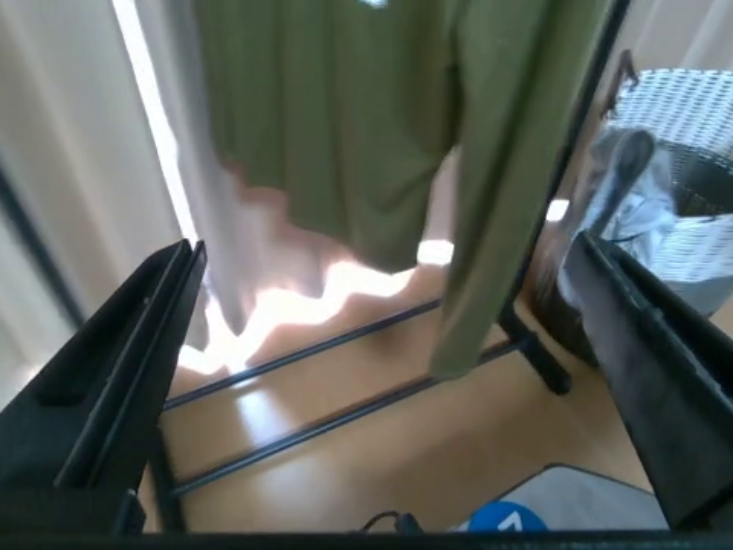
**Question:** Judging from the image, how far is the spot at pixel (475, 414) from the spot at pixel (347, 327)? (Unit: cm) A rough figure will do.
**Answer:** approximately 29 cm

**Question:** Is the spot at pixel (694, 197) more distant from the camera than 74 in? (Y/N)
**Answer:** N

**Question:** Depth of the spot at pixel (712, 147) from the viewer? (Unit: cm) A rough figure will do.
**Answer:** approximately 102 cm

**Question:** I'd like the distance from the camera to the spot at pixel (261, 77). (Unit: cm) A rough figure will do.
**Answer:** approximately 56 cm

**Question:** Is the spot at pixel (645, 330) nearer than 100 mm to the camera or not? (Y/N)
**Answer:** N

